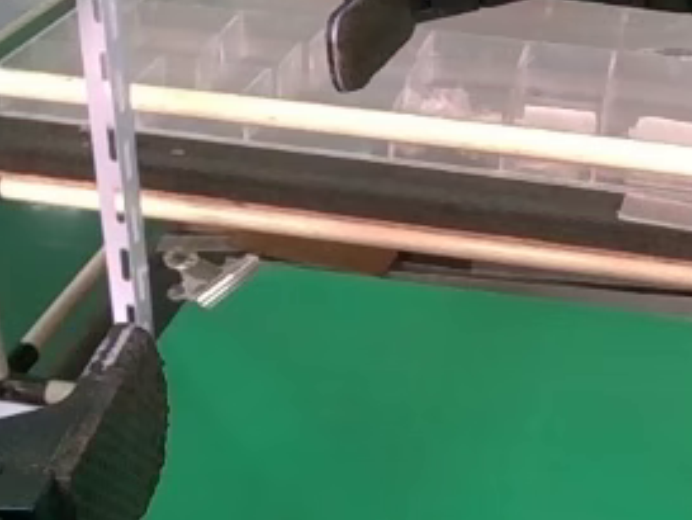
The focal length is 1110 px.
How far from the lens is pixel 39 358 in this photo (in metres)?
1.356

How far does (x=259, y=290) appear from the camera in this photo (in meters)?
0.833

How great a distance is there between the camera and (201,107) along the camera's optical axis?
105.4cm

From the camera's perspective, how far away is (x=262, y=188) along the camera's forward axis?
42.00 inches

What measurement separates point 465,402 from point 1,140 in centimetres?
63.8

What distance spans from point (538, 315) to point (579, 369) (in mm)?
68

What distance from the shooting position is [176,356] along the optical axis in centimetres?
76.6

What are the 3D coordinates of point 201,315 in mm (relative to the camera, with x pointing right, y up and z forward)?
(-101, -41, 808)

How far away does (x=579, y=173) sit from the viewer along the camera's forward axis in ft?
3.357

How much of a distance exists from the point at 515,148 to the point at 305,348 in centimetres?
31.1

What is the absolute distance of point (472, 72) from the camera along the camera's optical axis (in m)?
1.177

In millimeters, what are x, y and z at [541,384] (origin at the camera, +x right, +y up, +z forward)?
(135, -86, 746)

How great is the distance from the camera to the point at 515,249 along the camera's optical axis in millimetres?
998

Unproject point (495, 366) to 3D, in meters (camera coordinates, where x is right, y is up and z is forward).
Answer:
(0.106, -0.075, 0.764)

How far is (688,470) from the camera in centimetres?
67.4
